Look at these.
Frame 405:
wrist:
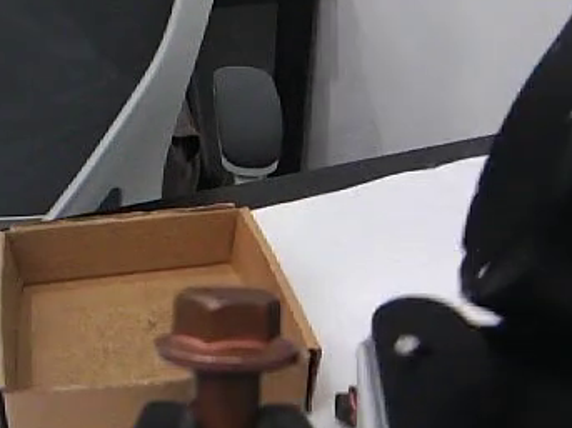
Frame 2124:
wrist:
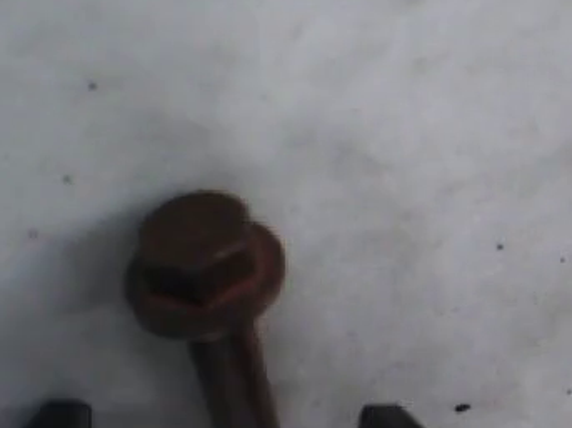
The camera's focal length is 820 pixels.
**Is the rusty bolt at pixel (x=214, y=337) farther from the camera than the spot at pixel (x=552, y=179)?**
no

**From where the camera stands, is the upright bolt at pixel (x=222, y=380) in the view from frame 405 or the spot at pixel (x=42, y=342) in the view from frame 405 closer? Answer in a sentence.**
The upright bolt at pixel (x=222, y=380) in the view from frame 405 is closest.

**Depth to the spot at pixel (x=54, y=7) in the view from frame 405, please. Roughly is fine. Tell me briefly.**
695 mm.

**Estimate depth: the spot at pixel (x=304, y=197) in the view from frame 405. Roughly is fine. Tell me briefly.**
632 mm, roughly.

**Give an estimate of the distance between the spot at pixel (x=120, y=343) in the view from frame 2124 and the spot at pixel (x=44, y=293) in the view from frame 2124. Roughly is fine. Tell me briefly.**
Around 14 mm, point to point.

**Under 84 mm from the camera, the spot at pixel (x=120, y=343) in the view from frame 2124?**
no

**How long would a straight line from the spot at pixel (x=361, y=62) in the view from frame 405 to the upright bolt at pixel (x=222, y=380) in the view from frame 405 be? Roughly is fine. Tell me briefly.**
About 1423 mm apart.

